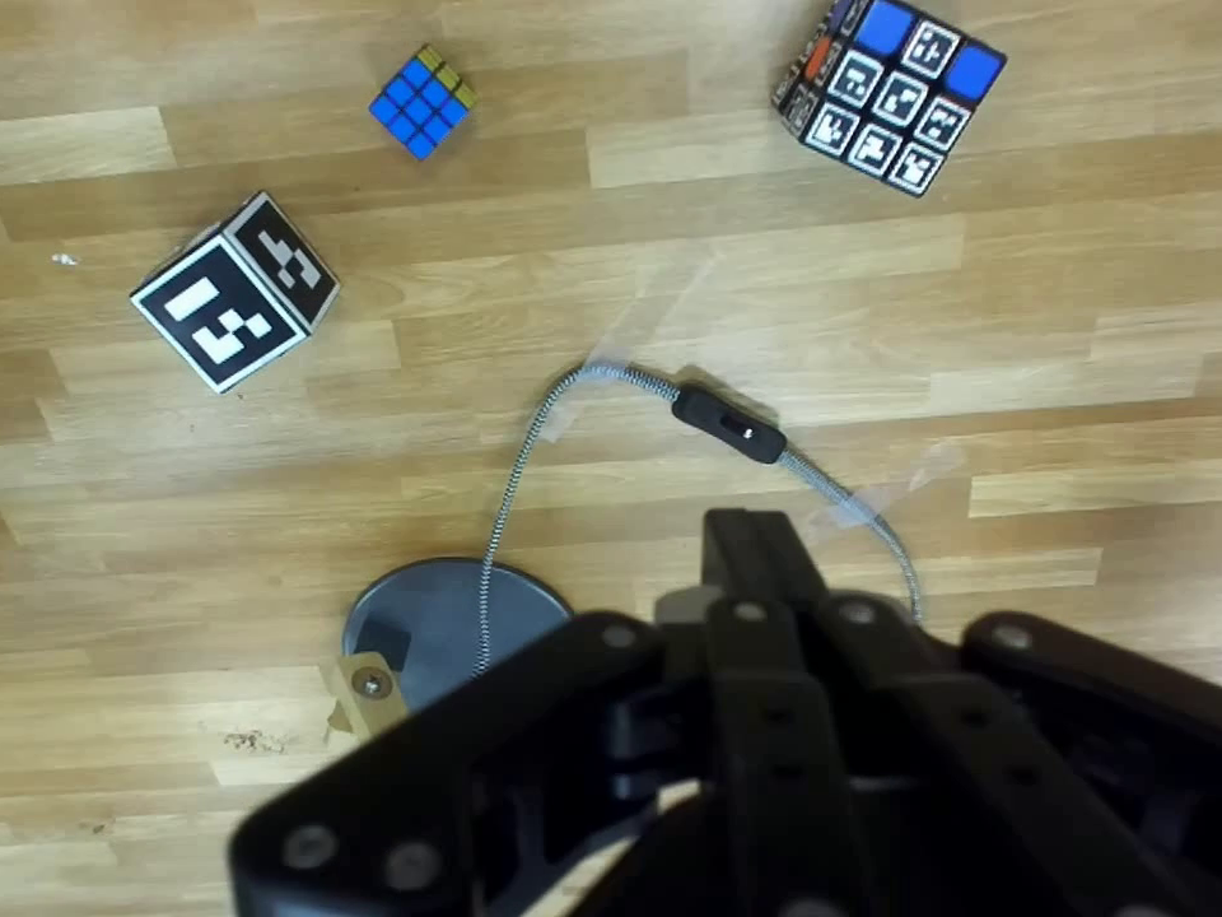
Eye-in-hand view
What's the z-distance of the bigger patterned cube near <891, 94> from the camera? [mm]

Its depth is about 340 mm.

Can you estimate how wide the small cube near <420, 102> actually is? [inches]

1.4 in or so.

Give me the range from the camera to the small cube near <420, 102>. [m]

The depth is 0.365 m.

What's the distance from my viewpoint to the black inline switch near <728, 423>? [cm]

Roughly 46.4 cm.

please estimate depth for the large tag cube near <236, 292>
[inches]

Approximately 15.1 in.

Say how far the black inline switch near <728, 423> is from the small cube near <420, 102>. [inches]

About 8.1 in apart.

